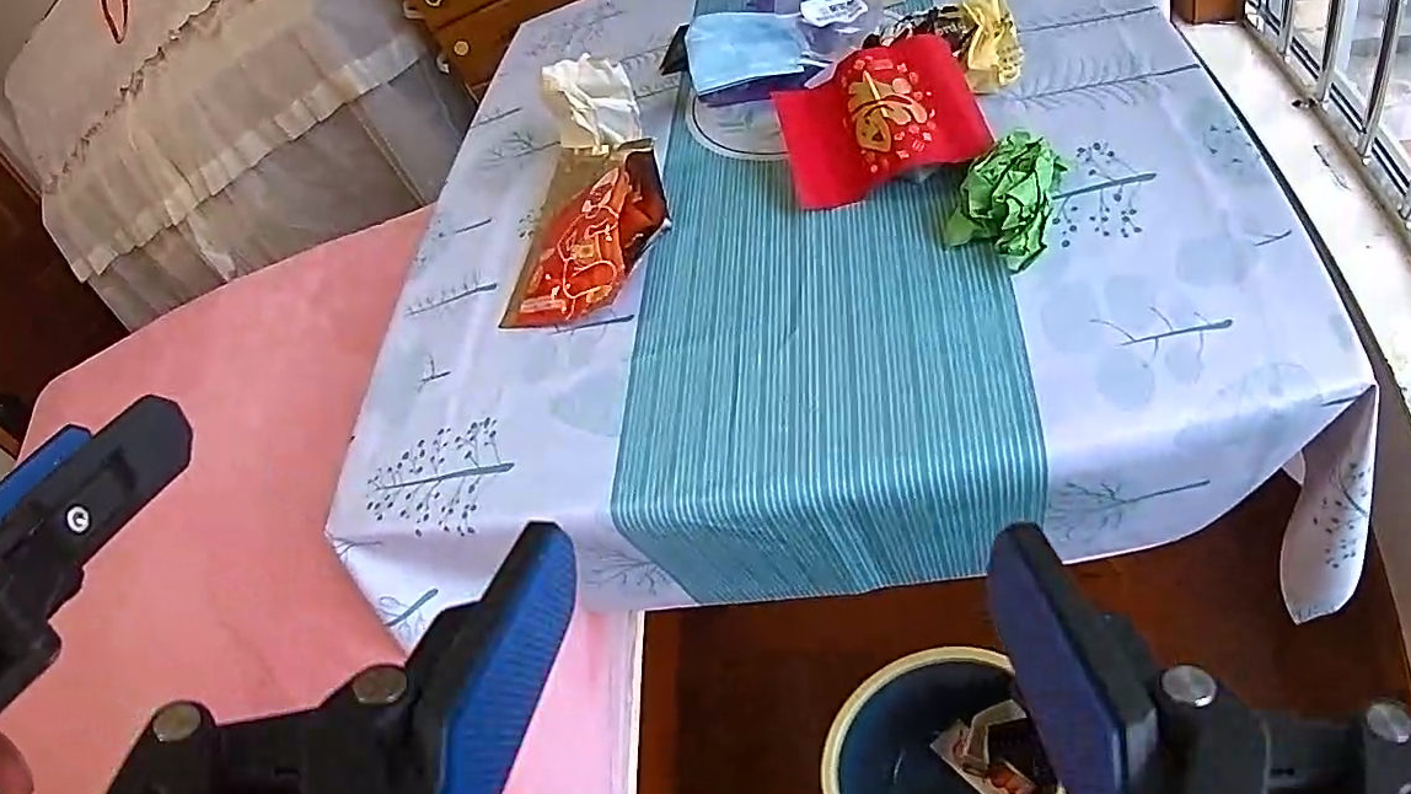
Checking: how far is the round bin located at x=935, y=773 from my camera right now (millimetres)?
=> 776 mm
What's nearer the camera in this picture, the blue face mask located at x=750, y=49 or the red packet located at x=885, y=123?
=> the red packet
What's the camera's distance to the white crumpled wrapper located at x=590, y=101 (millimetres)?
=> 526 mm
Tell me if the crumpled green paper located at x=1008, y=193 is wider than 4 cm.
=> yes
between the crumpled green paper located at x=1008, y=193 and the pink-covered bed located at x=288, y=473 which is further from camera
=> the pink-covered bed
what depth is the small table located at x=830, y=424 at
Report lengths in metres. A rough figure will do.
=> 0.38 m
